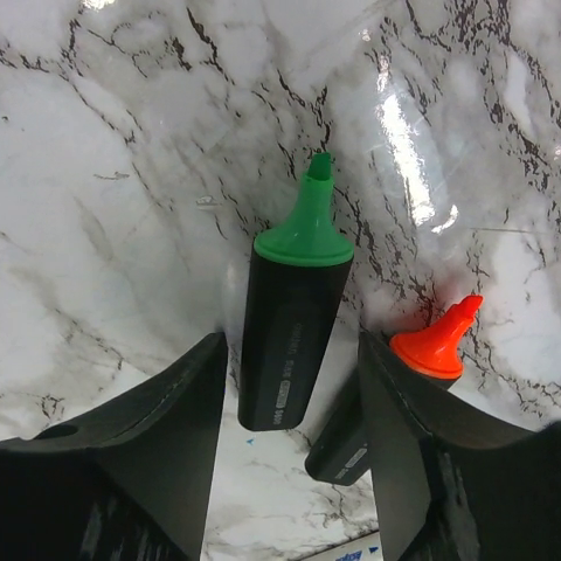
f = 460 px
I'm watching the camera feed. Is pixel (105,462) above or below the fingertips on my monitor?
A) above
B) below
B) below
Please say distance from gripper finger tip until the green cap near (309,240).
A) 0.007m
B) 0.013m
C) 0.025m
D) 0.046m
D) 0.046m
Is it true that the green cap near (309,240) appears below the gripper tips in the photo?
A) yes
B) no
B) no
